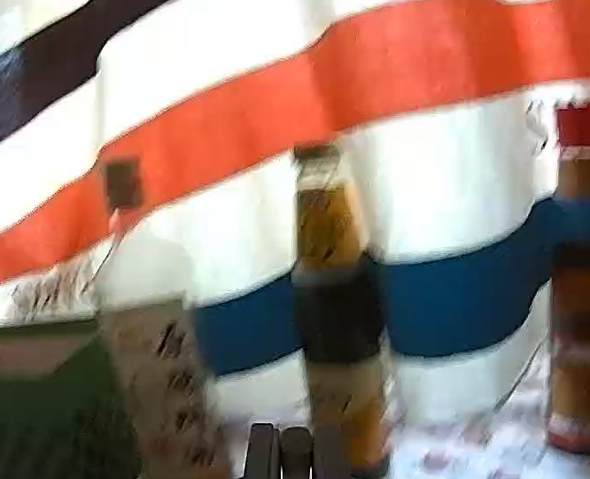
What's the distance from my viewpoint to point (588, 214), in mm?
331 millimeters.
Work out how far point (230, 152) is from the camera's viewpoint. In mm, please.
367 millimeters.
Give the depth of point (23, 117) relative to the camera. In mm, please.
386 millimeters.
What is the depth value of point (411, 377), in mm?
323 millimeters.
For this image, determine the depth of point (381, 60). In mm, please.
284 millimeters.
